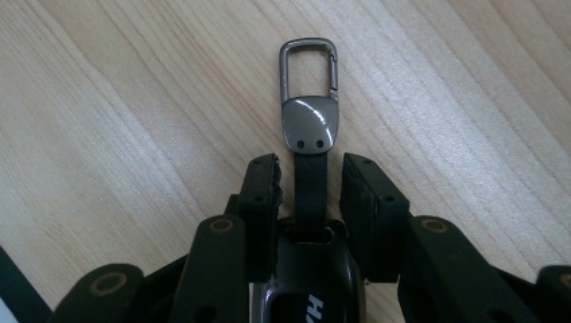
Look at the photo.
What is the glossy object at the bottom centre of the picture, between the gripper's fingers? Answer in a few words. A black key fob
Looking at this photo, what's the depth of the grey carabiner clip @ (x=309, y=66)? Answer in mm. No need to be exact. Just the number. 112
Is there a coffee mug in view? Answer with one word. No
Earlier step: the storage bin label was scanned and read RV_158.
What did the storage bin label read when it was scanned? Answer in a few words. RV_158
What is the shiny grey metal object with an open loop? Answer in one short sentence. It is a carabiner-style key clip.
